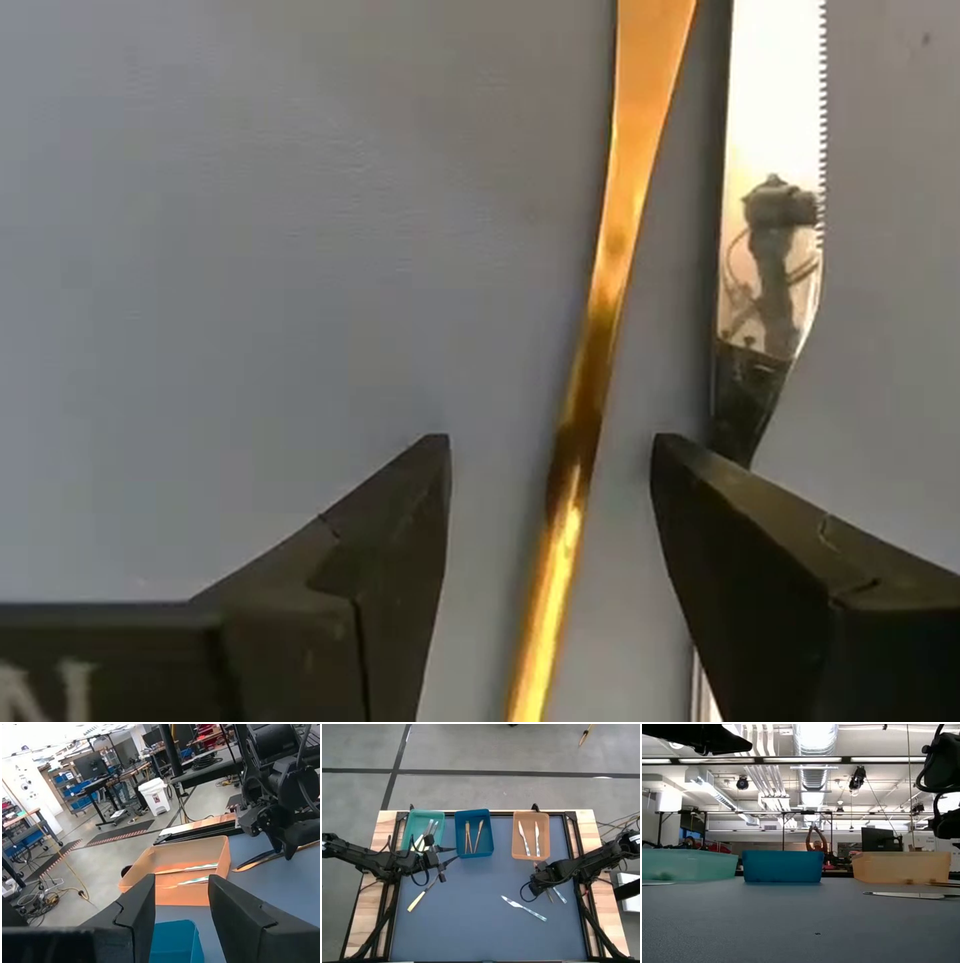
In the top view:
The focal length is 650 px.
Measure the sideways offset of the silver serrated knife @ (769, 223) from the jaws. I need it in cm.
3.0 cm to the right
